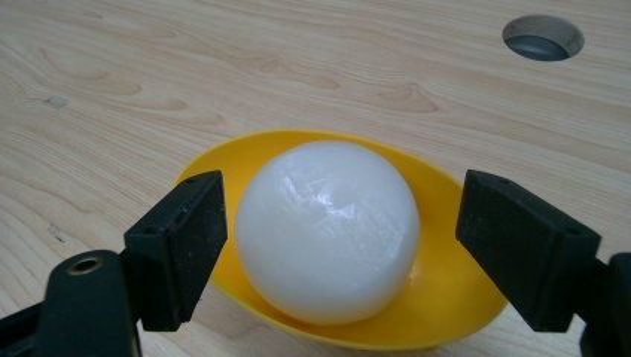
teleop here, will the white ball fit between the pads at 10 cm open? yep
